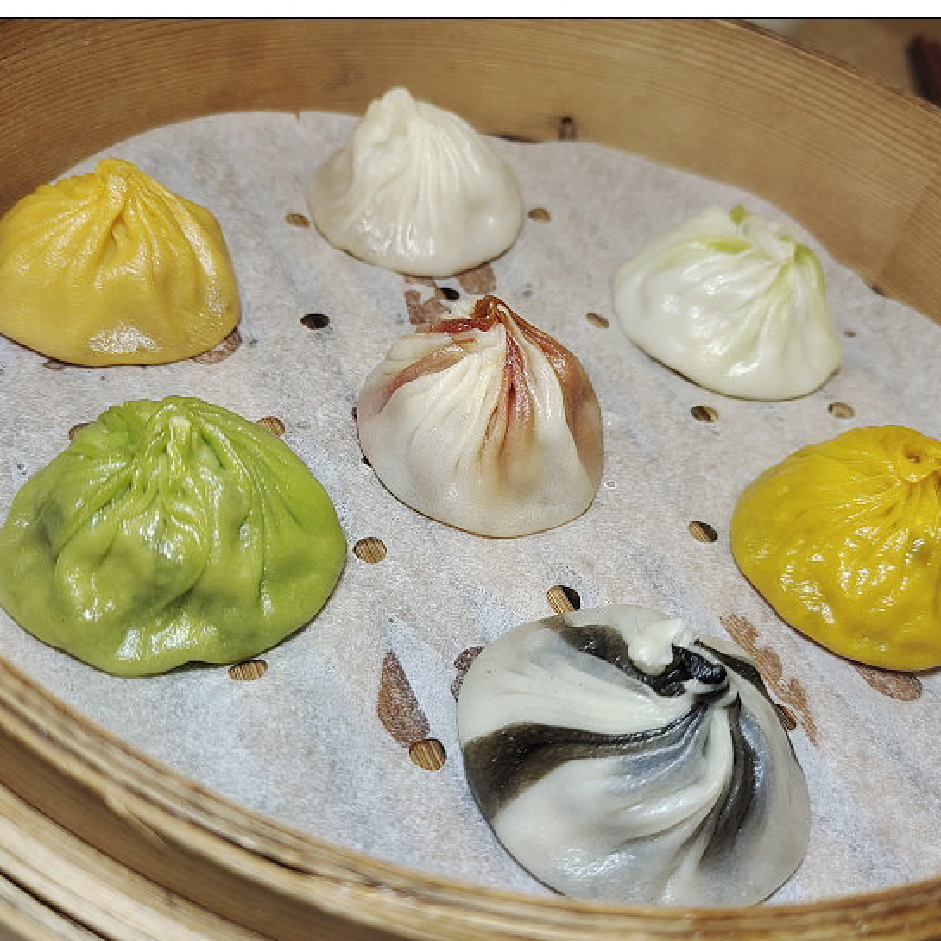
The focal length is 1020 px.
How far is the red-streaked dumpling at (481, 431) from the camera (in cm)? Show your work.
Edges: (355, 417), (602, 416)
Real size ≈ 4.4 cm
Apparent size = sqrt((602 - 355)^2 + (417 - 416)^2) = 247 px
Distance from the camera = focal length * real size / apparent size = 1020 * 4.4 / 247 = 18.2 cm
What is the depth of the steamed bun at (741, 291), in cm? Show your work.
Edges: (612, 305), (829, 305)
Real size ≈ 4.7 cm
Apparent size = 829 - 612 = 217 px
Distance from the camera = focal length * real size / apparent size = 1020 * 4.7 / 217 = 22.1 cm
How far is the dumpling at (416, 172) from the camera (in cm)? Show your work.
Edges: (357, 123), (512, 247)
Real size ≈ 4.6 cm
Apparent size = sqrt((512 - 357)^2 + (247 - 123)^2) = 198 px
Distance from the camera = focal length * real size / apparent size = 1020 * 4.6 / 198 = 23.7 cm
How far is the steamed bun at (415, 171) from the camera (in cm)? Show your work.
Edges: (354, 128), (507, 251)
Real size ≈ 4.5 cm
Apparent size = sqrt((507 - 354)^2 + (251 - 128)^2) = 196 px
Distance from the camera = focal length * real size / apparent size = 1020 * 4.5 / 196 = 23.4 cm
